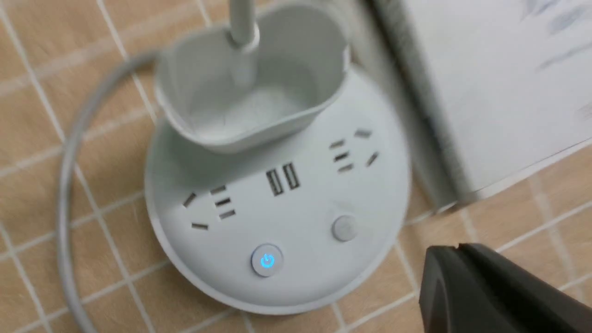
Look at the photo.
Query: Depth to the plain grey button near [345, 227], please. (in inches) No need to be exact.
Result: 9 inches or so.
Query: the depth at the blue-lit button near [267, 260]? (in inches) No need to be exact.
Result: Approximately 8 inches.
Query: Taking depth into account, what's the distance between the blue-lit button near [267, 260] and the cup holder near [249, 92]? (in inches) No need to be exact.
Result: Around 3 inches, point to point.
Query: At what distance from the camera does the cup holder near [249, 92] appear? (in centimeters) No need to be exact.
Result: That's 20 centimeters.
